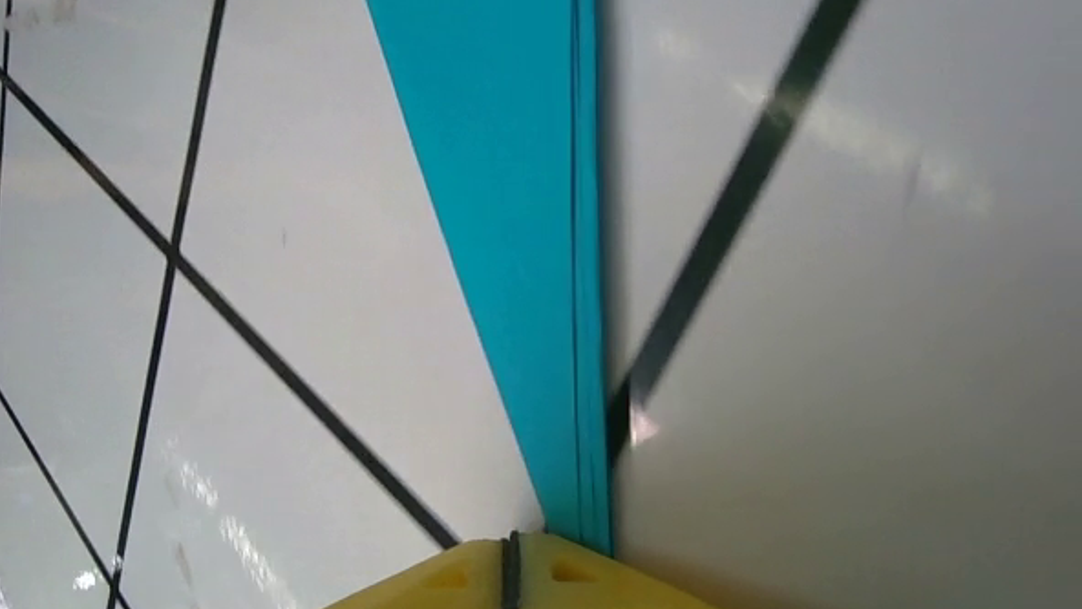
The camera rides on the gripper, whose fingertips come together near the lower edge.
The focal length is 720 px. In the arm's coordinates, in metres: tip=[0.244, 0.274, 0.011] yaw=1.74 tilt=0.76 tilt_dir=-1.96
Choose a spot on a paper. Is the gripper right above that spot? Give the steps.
Paper: pixel (498, 88)
Spot straight below the gripper: (529, 572)
Offset right in the image: about 0.000 m
Offset up in the image: about 0.062 m
Image right, in the arm's axes = (cos(yaw), sin(yaw)) = (cos(1.74), sin(1.74)) = (-0.168, 0.986)
Image up, in the arm's axes = (-sin(yaw), cos(yaw)) = (-0.986, -0.168)
Move = offset right * image right + offset up * image up = 0.000 * (-0.168, 0.986) + 0.062 * (-0.986, -0.168) = (-0.061, -0.010) m
New position = tip + move = (0.244, 0.274) + (-0.061, -0.010) = (0.183, 0.264) m
Length of the move = sqrt((-0.061)^2 + (-0.010)^2) = 0.062 m
Lined up (within 0.02 m)? 0.062 >= 0.02, so no
